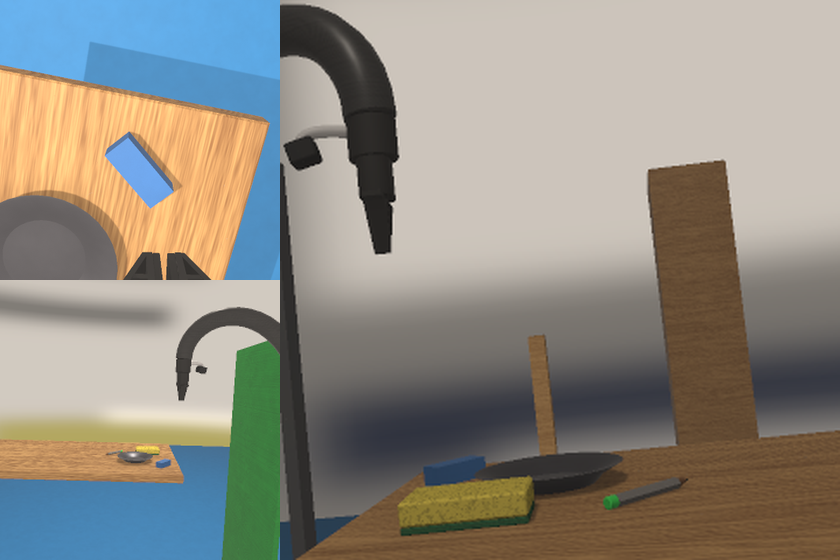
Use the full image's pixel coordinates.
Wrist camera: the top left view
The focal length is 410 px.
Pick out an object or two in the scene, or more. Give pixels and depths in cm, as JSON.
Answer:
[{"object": "plate", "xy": [40, 263], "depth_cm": 40.8}, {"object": "block", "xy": [139, 169], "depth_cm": 36.1}]

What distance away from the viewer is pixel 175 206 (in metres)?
0.393

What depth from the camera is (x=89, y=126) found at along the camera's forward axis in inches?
14.69

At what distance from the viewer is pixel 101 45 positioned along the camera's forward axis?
124.9 centimetres

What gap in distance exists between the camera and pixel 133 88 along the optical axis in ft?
4.208

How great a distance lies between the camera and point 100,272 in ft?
1.313

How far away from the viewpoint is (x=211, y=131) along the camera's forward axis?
14.66 inches

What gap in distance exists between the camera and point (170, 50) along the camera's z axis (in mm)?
1250

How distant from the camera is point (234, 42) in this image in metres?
1.240
